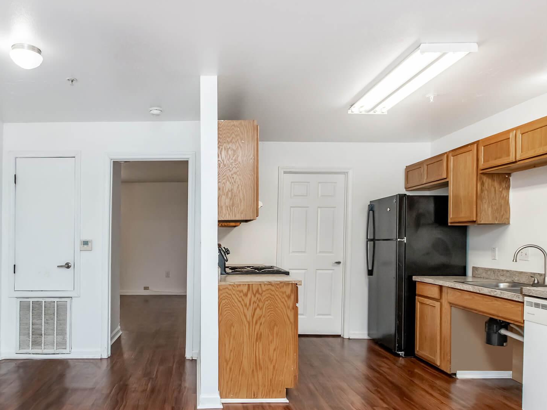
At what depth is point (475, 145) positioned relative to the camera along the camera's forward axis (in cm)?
414

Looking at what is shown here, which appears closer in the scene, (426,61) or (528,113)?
(426,61)

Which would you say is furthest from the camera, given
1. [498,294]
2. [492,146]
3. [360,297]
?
[360,297]

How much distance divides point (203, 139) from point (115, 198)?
198cm

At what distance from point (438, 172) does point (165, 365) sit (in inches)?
133

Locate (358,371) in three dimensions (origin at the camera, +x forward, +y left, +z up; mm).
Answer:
(3849, -745, -1526)

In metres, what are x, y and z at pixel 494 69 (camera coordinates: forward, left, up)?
(3.19, -1.46, 0.90)

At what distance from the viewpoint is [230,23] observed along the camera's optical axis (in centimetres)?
231

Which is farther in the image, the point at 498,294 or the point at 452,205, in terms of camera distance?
the point at 452,205

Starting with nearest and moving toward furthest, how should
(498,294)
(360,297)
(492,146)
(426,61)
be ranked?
(426,61) → (498,294) → (492,146) → (360,297)

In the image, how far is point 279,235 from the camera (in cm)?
510

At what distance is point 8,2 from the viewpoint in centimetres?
191

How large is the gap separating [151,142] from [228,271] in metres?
1.51

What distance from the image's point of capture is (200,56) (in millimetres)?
2680

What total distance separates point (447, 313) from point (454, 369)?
49cm

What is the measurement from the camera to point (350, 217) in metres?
5.28

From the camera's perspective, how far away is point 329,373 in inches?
148

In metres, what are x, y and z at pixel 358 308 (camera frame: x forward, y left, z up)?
(5.23, -1.00, -1.28)

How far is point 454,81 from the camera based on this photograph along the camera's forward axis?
133 inches

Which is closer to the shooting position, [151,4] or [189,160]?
[151,4]

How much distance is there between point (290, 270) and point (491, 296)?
2.25 meters

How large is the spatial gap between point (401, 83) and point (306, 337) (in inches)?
124

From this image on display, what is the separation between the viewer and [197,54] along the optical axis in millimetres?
2641
